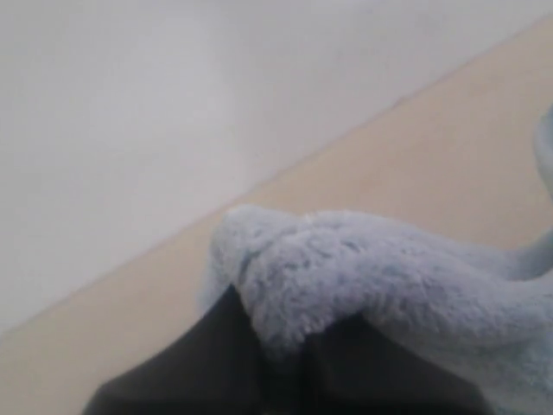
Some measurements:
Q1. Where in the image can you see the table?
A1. x=448, y=130

